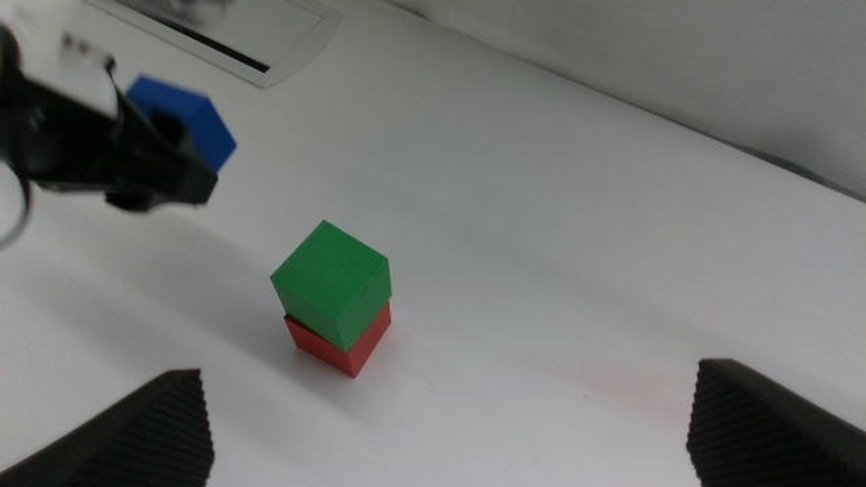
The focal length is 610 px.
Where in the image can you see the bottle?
Not in this picture.
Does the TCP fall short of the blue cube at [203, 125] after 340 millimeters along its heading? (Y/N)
N.
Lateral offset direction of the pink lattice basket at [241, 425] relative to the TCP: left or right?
No pink lattice basket visible.
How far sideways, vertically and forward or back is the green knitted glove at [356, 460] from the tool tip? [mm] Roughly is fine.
No green knitted glove in view.
